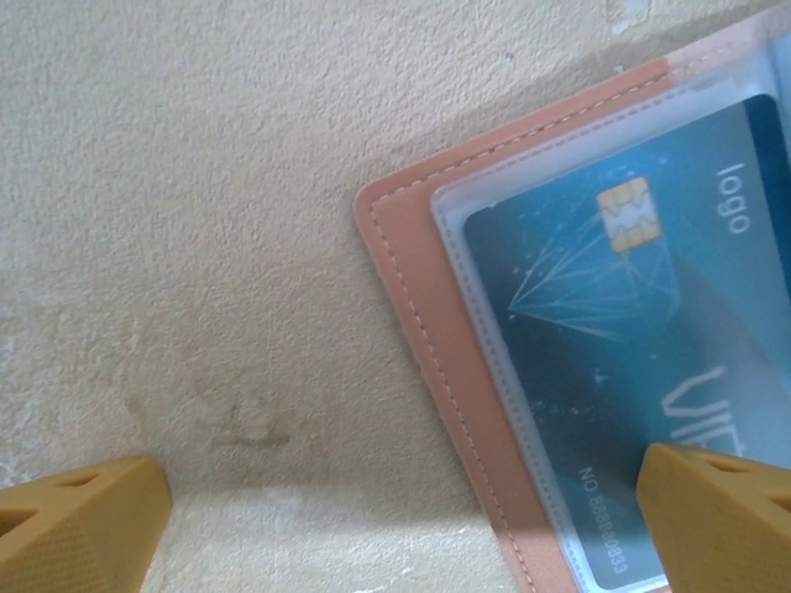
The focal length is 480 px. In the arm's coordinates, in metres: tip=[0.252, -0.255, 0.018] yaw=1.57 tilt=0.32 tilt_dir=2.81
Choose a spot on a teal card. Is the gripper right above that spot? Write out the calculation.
Teal card: at (593, 358)
Spot straight below the gripper: (392, 460)
Error right in the image ≈ 0.036 m
Error up in the image ≈ 0.022 m
Image right, in the arm's axes = (cos(yaw), sin(yaw)) = (cos(1.57), sin(1.57)) = (0.001, 1.000)
Image up, in the arm's axes = (-sin(yaw), cos(yaw)) = (-1.000, 0.001)
Move = error right × image right + error up × image up = 0.036 × (0.001, 1.000) + 0.022 × (-1.000, 0.001) = (-0.022, 0.036) m
New position = tip + move = (0.252, -0.255) + (-0.022, 0.036) = (0.230, -0.219) m
Length of the move = √((-0.022)² + 0.036²) = 0.042 m
Lined up (within 0.02 m)? 0.042 ≥ 0.02, so no
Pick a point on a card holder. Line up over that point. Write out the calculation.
Card holder: at (420, 321)
Spot straight below the gripper: (392, 460)
Error right in the image ≈ 0.004 m
Error up in the image ≈ 0.029 m
Image right, in the arm's axes = (cos(yaw), sin(yaw)) = (cos(1.57), sin(1.57)) = (0.001, 1.000)
Image up, in the arm's axes = (-sin(yaw), cos(yaw)) = (-1.000, 0.001)
Move = error right × image right + error up × image up = 0.004 × (0.001, 1.000) + 0.029 × (-1.000, 0.001) = (-0.029, 0.004) m
New position = tip + move = (0.252, -0.255) + (-0.029, 0.004) = (0.223, -0.251) m
Length of the move = √((-0.029)² + 0.004²) = 0.029 m
Already lined up (within 0.02 m)? 0.029 ≥ 0.02, so no
